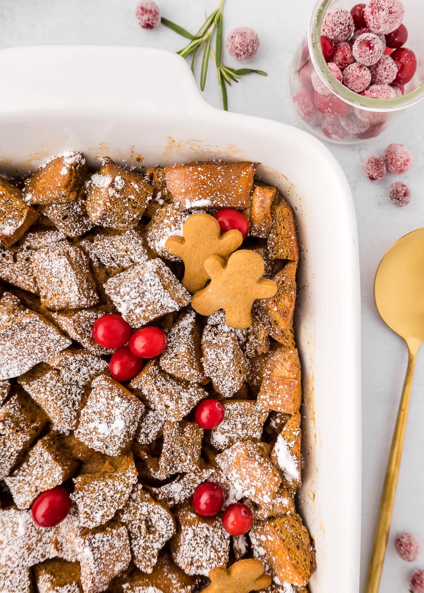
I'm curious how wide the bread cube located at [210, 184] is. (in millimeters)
22

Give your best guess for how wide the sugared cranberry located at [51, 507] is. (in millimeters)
16

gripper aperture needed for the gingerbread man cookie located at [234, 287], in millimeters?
36

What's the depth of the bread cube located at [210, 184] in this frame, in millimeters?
261

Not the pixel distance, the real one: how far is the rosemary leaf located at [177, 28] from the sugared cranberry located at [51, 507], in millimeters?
239

